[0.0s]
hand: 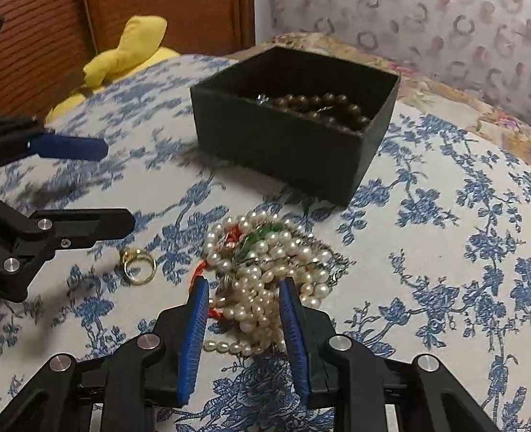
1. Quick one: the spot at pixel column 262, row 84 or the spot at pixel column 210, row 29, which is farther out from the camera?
The spot at pixel column 210, row 29
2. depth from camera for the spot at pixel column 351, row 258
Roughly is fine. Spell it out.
One hundred sixty-five millimetres
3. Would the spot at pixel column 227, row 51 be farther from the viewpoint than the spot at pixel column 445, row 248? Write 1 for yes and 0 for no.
1
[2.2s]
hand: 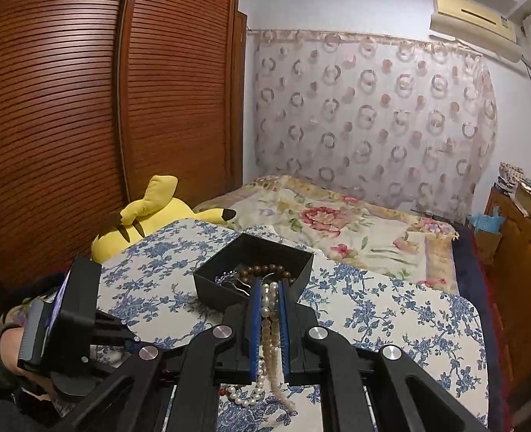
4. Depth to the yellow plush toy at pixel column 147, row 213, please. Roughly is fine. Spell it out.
Seven hundred twenty-four millimetres
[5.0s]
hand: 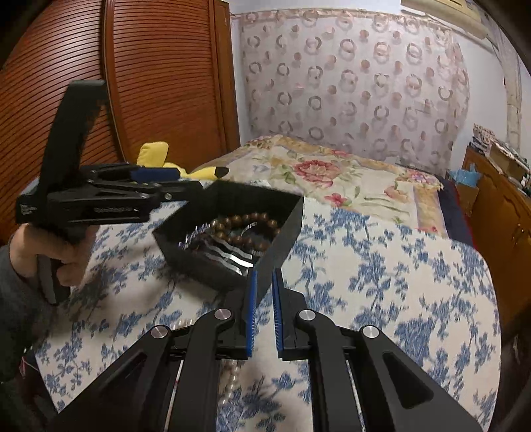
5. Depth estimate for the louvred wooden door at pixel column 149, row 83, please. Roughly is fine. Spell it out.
Six hundred sixty-six millimetres
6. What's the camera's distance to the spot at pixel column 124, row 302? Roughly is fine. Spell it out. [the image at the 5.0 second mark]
One hundred eighty-nine millimetres
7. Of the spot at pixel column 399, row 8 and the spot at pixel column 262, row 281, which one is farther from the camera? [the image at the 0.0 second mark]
The spot at pixel column 399, row 8
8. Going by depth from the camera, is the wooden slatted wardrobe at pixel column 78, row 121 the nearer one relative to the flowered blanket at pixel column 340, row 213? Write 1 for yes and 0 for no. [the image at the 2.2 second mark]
1
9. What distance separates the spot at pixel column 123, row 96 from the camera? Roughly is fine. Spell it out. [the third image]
Five hundred eighty-two millimetres
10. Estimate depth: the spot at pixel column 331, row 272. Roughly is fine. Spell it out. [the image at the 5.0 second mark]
Two hundred fourteen millimetres
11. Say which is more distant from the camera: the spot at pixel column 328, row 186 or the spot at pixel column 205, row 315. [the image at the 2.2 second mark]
The spot at pixel column 328, row 186
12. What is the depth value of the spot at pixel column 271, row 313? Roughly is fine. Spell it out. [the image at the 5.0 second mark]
One hundred eighty-one millimetres
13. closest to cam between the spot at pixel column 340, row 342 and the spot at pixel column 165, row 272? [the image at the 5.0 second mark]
The spot at pixel column 340, row 342
